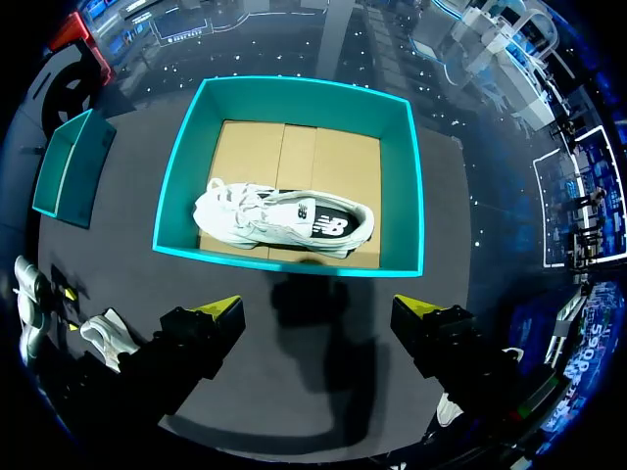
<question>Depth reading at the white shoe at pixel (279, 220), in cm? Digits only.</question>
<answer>27.9</answer>
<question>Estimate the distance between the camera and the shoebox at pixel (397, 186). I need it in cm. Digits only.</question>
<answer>34.0</answer>
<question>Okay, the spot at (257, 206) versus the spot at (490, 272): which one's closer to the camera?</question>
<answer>spot at (257, 206)</answer>
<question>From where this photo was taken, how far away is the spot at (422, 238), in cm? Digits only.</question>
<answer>26.3</answer>
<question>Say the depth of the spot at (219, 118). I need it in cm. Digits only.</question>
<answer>36.7</answer>
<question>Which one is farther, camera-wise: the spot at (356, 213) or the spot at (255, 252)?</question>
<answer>spot at (255, 252)</answer>
